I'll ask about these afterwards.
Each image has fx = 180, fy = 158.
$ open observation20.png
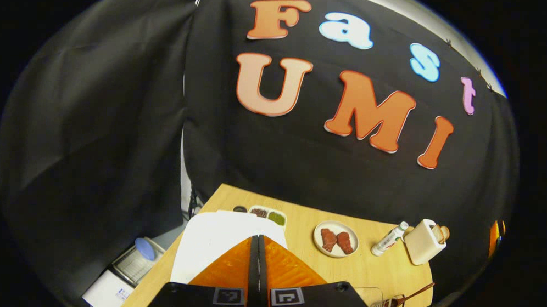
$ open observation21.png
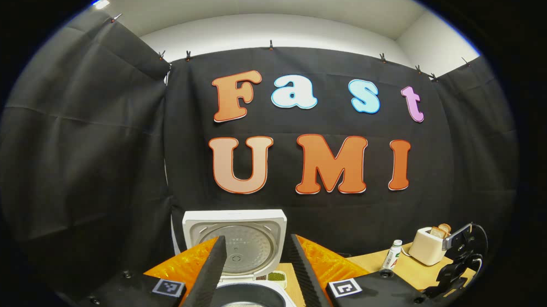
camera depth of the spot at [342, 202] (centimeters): 79
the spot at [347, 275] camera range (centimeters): 7
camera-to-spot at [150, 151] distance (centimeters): 73
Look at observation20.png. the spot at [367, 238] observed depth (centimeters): 60
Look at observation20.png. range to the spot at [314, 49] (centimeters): 61
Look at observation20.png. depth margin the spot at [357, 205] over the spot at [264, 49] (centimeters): 13
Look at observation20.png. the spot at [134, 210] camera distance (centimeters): 61
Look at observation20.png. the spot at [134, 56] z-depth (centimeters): 39
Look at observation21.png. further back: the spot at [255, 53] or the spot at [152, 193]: spot at [255, 53]
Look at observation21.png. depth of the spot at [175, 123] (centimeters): 87
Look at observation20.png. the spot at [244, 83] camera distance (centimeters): 73
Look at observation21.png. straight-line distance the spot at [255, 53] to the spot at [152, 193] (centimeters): 109
